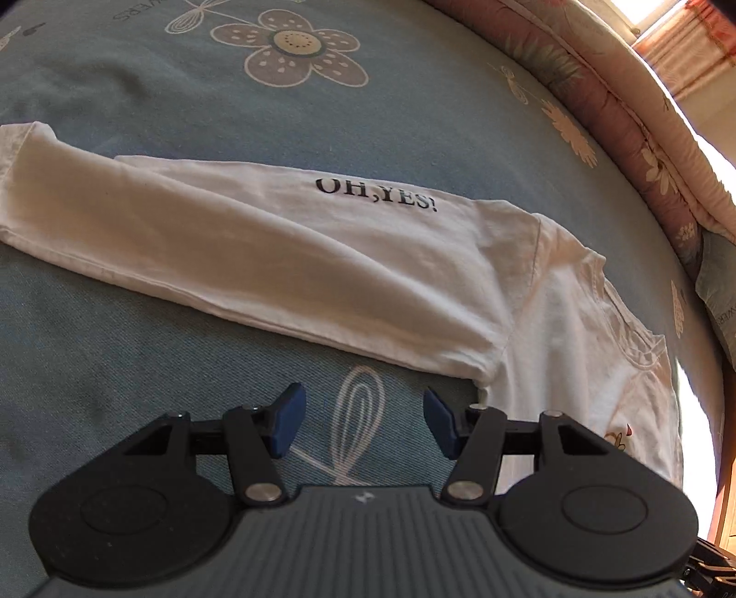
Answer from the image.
Need to know the nearer one: the pink floral quilt @ (x=620, y=115) or the point at (x=463, y=290). -> point at (x=463, y=290)
Next, the distance between the point at (x=124, y=75) and the pink floral quilt @ (x=620, y=115). Use centimeters. -> 83.9
the depth at the point at (x=329, y=74)? Use centimeters. -> 26.3
Measure the point at (x=468, y=256) to the point at (x=410, y=227), straight line. Use centimeters. -> 5.0
Report the depth value at the point at (x=124, y=75). Use centimeters. -> 18.0
From the camera, how far is the point at (x=204, y=113)? Use centimeters. -> 19.9
What's the 3D distance the point at (x=180, y=146) to the point at (x=463, y=290)? Use centimeters. -> 21.6
